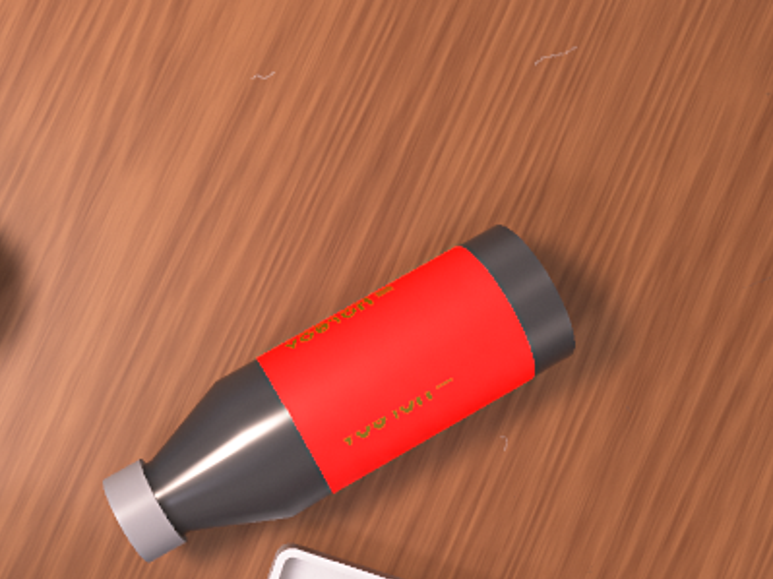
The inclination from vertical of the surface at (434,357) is 86 degrees.
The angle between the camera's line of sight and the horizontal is 81 degrees.
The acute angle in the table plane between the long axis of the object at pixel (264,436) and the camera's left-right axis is 30 degrees.
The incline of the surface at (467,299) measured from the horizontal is 20 degrees.
